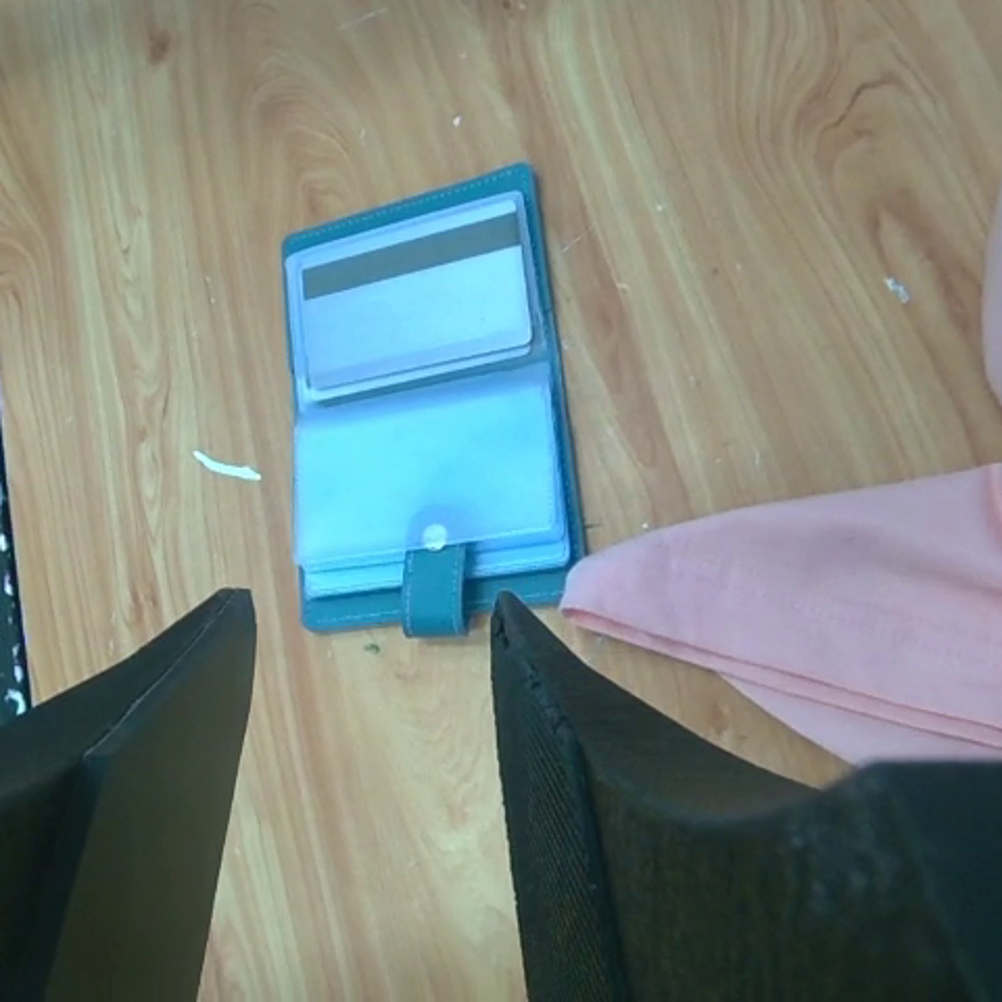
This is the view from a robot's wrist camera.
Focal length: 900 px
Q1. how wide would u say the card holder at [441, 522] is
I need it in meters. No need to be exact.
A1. Best guess: 0.10 meters.

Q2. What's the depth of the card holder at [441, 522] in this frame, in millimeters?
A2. I'd say 302 millimeters.

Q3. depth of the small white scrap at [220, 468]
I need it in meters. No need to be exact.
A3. 0.36 meters from the camera.

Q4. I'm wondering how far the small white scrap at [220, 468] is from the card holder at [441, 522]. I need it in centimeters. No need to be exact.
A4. Roughly 10 centimeters in a straight line.

